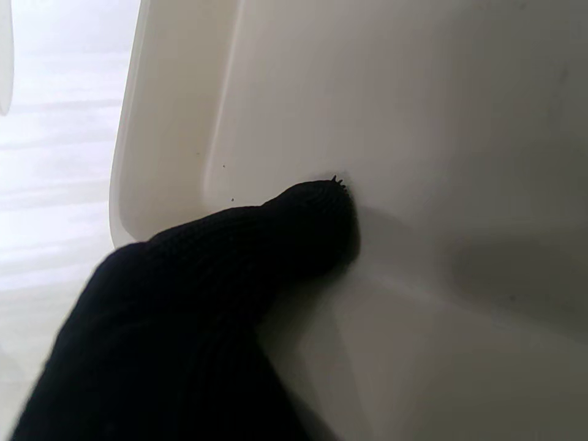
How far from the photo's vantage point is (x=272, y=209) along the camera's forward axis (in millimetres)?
88

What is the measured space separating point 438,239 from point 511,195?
19 millimetres

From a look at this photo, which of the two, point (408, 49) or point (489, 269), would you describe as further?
point (408, 49)

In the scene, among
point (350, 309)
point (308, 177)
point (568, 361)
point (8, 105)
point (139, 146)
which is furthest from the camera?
point (8, 105)

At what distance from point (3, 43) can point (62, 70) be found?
47 mm

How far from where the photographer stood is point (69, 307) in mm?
254

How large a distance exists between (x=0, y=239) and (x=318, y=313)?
28.0 centimetres

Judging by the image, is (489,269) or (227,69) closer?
(489,269)

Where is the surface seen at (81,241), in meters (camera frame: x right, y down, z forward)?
(-0.165, 0.016, 0.255)

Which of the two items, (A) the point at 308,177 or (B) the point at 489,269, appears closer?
(B) the point at 489,269

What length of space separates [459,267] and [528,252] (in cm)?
1.4

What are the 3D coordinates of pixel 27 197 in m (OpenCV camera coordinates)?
(-0.203, -0.017, 0.250)

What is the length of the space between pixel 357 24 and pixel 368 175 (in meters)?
0.052

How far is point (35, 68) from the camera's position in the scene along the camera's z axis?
0.255 m

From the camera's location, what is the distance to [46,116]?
9.99 inches

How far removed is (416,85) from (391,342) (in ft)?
0.222

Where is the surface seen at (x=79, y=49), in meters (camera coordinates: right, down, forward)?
(-0.171, -0.136, 0.262)

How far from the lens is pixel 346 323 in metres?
0.084

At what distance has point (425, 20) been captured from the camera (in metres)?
0.092

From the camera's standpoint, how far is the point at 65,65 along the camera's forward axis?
259 millimetres

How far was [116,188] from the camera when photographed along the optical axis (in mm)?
158

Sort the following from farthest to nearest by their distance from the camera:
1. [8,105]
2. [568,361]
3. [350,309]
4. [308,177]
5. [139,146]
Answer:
[8,105]
[139,146]
[308,177]
[350,309]
[568,361]

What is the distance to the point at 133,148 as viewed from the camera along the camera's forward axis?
16.3cm
